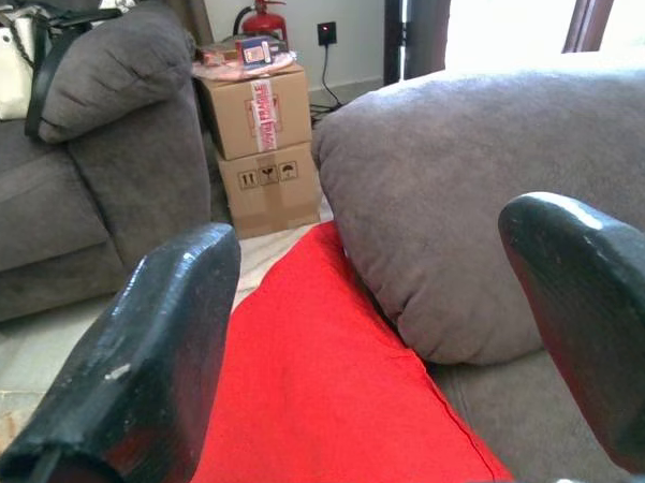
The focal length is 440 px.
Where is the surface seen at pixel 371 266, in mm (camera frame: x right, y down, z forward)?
(37, 19, 324)

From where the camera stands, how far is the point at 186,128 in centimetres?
79.9

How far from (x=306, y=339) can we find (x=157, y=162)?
619 mm

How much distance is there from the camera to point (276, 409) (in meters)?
0.303

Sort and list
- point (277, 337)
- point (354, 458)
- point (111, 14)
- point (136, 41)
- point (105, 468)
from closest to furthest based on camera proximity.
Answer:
point (105, 468) < point (354, 458) < point (277, 337) < point (136, 41) < point (111, 14)

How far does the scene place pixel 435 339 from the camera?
0.982ft

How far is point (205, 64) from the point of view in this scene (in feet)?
3.439

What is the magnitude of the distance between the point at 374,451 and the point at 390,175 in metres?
0.187

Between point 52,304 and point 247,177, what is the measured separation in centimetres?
51.2

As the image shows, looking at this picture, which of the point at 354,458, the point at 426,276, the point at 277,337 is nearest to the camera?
the point at 354,458

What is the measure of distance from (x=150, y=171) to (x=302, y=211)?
1.466 ft

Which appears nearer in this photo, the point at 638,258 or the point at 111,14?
the point at 638,258

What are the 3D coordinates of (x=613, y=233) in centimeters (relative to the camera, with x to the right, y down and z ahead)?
(5.0, -0.1, 7.3)

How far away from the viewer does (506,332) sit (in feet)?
0.958

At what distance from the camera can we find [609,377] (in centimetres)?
7.1

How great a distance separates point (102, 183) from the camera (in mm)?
804

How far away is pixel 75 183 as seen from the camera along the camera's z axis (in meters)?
0.784

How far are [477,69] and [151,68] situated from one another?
1.753 ft

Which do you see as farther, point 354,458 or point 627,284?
point 354,458

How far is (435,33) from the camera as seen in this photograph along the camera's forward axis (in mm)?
956

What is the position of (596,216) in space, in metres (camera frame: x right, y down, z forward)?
(0.051, -0.005, 0.080)

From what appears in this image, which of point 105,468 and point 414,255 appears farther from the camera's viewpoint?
point 414,255

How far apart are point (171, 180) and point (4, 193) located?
0.276 meters
